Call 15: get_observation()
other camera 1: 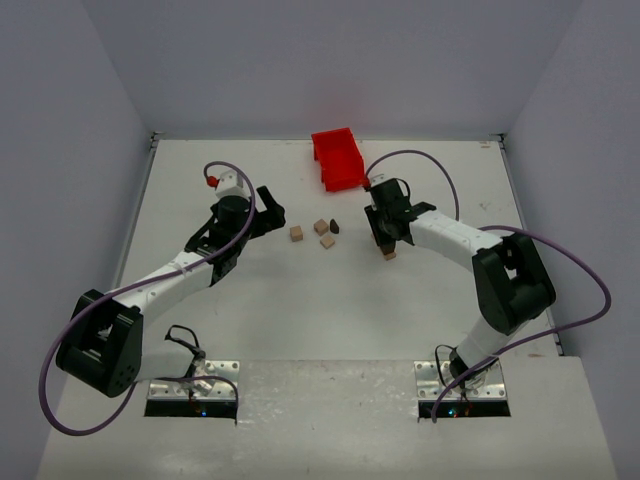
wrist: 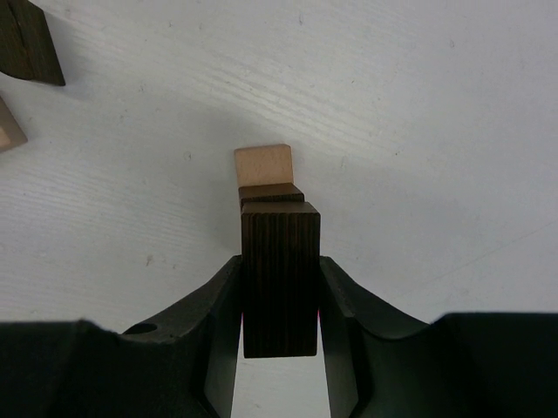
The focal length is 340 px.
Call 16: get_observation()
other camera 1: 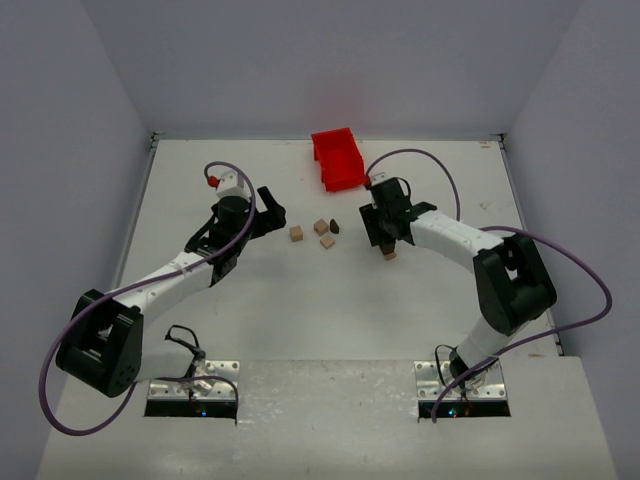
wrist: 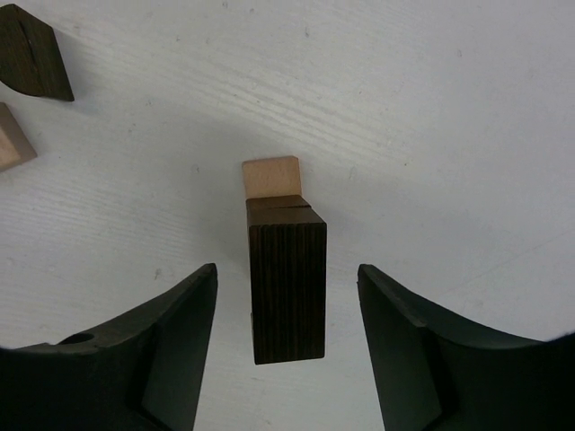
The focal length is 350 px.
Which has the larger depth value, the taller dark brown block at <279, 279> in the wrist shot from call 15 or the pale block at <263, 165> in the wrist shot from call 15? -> the pale block
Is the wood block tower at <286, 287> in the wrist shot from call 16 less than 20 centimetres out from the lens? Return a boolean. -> true
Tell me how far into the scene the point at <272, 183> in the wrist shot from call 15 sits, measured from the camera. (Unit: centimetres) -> 18.2 centimetres
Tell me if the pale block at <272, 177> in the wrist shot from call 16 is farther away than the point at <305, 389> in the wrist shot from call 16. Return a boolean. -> false
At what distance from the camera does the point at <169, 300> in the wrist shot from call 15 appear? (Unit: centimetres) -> 20.5 centimetres
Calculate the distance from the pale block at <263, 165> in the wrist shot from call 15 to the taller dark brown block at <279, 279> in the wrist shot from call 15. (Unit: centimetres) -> 7.0 centimetres
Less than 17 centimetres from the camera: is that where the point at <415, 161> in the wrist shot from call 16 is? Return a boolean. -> false
